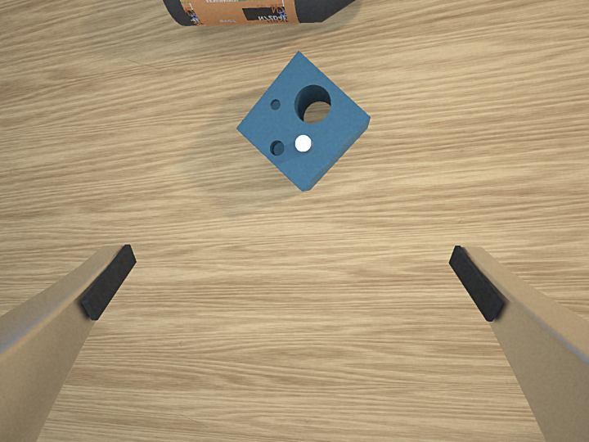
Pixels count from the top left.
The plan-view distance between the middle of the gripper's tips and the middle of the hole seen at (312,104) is 84mm.
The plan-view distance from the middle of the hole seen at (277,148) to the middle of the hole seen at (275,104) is 34mm.
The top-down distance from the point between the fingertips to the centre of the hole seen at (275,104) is 95mm.
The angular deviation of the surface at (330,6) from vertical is 9 degrees.
